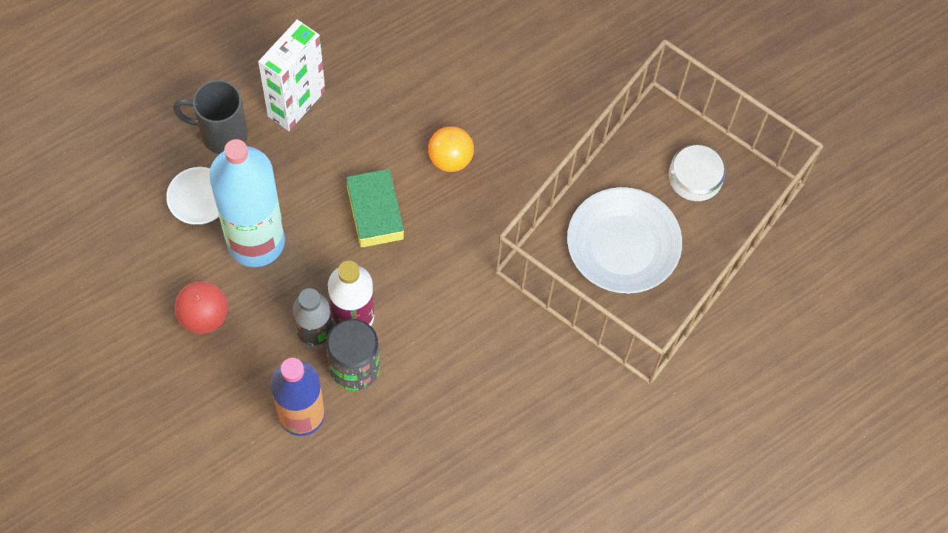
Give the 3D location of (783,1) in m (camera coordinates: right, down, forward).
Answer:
(0.503, -0.431, 2.751)

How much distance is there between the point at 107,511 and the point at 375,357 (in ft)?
1.437

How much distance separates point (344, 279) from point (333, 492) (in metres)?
0.313

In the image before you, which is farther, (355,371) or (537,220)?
(537,220)

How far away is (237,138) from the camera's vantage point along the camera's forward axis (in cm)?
258.3

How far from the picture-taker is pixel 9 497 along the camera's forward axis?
2.398 meters

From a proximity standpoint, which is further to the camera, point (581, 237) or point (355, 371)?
point (581, 237)

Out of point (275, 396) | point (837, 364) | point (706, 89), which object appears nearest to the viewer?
point (275, 396)

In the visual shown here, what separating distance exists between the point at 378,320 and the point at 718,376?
1.678 feet

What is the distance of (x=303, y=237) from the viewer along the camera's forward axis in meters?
2.565

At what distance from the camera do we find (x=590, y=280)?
99.50 inches

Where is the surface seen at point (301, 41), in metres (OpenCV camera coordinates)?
(-0.254, -0.333, 2.492)

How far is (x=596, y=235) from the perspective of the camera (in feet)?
8.458

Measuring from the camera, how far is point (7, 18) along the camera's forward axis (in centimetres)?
269.1

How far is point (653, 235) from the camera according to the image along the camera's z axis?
2.581 meters

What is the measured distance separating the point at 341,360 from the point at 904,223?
2.963 feet

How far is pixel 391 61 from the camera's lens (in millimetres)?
2685
